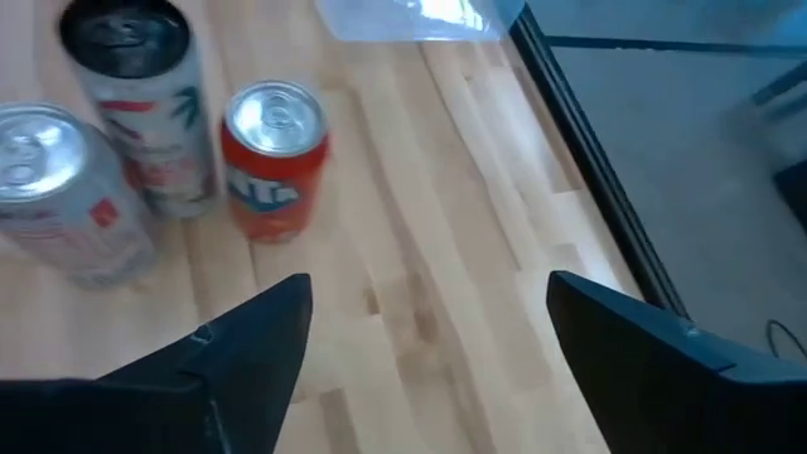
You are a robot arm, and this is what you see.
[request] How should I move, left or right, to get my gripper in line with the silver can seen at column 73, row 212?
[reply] Left, judging by the image.
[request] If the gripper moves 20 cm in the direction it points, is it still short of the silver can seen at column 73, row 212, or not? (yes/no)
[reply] No.
